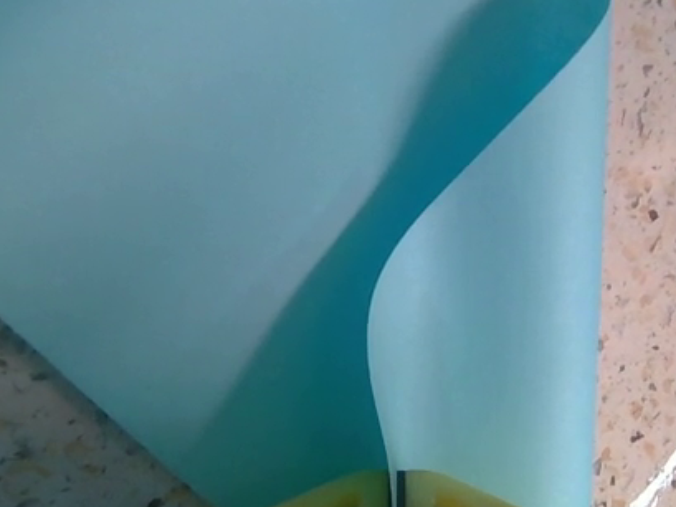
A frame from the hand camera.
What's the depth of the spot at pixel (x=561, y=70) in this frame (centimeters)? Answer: Around 9.9 cm.
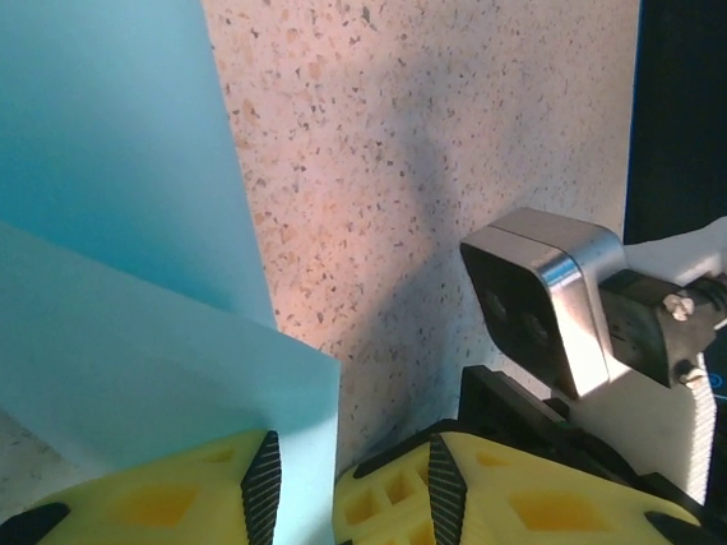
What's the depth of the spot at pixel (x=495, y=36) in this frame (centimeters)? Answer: Around 20.2 cm.
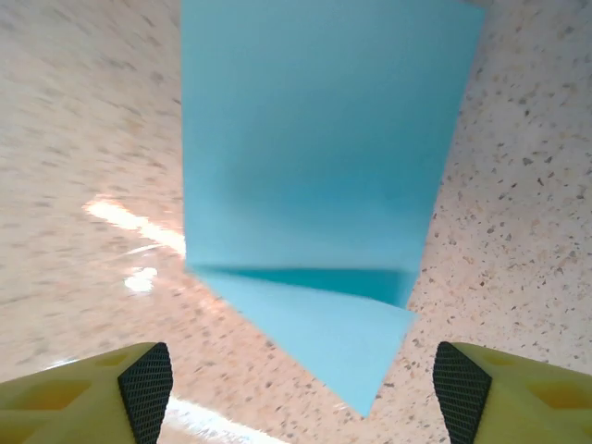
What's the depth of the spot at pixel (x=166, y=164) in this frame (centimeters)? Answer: Around 16.5 cm.
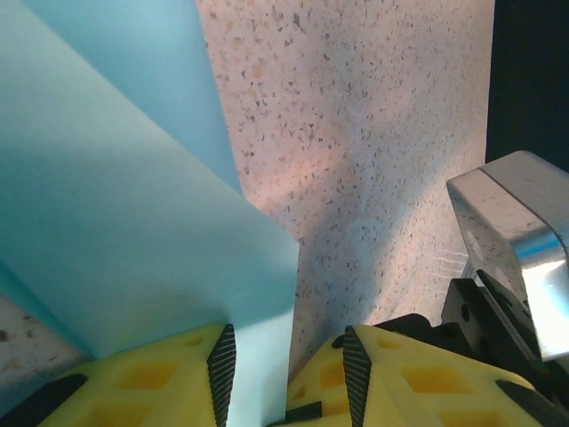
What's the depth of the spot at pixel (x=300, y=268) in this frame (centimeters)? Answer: Around 13.3 cm.
